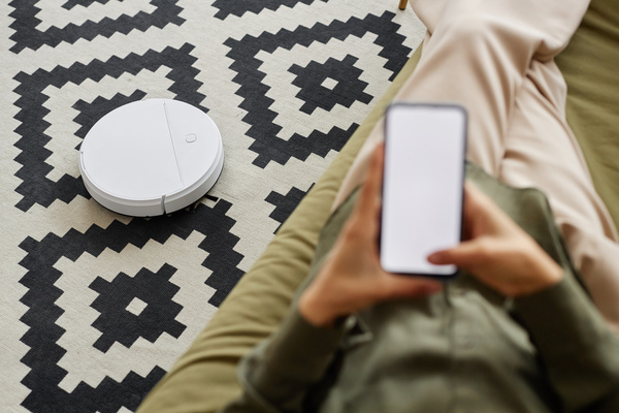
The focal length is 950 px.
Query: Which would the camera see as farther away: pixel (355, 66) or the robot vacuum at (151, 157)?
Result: That's pixel (355, 66).
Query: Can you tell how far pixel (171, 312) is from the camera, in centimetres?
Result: About 209.3 centimetres.
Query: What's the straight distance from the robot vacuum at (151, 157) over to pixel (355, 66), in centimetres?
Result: Around 68.2 centimetres.
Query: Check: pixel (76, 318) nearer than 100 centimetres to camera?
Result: no
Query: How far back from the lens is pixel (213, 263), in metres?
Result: It's about 2.177 metres away.
